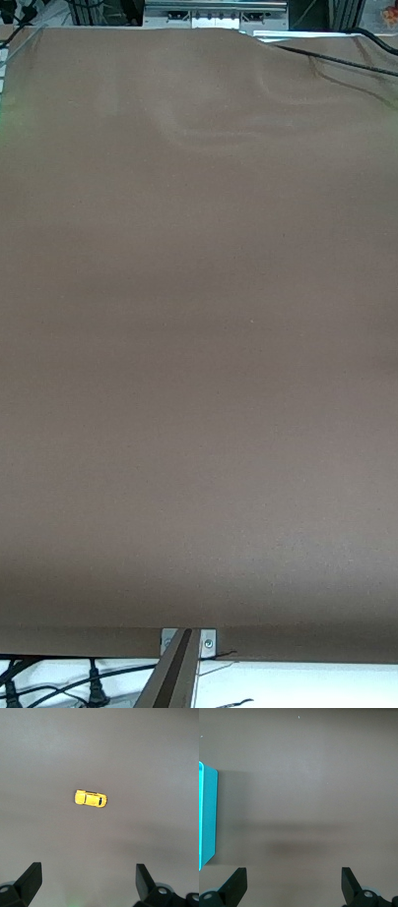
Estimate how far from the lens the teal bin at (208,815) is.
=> 489mm
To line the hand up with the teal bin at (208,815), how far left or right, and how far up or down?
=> 286mm left, 13mm up
